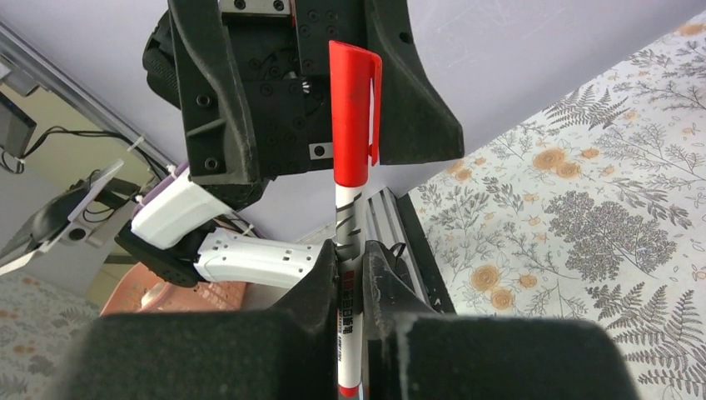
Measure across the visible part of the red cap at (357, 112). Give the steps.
Actual span ≈ 4.2 cm
Endpoints: (355, 46), (360, 186)
Span in pixels = sqrt((360 - 355)^2 + (186 - 46)^2) = 140 px
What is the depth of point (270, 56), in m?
0.196
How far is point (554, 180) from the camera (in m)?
0.523
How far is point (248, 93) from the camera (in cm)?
18.3
